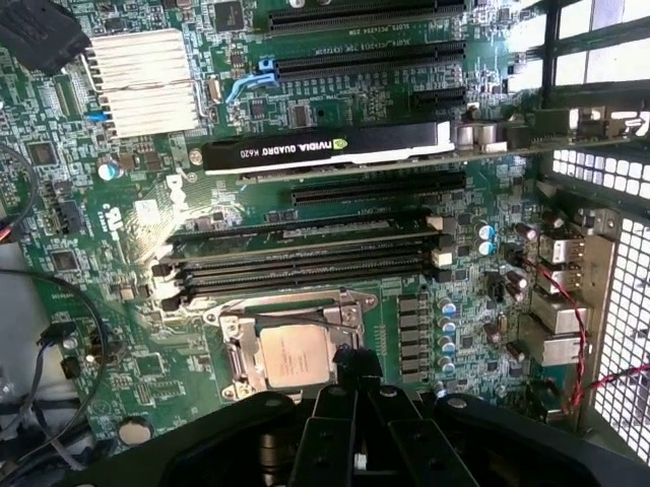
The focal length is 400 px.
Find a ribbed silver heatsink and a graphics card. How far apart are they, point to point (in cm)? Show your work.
Ribbed silver heatsink: pixel (142, 81), depth: about 18.4 cm
Graphics card: pixel (325, 150), depth: about 13.7 cm
Gap across the image: about 9.5 cm
Depth gap = 18.4 - 13.7 = 4.7 cm
Total distance = sqrt(gap across the image^2 + depth gap^2) = sqrt(9.5^2 + 4.7^2) = 10.6 cm
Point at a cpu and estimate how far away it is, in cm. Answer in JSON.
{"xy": [295, 357], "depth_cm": 23.8}
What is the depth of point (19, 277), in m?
0.241
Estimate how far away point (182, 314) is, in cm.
23.6
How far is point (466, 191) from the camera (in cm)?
21.5
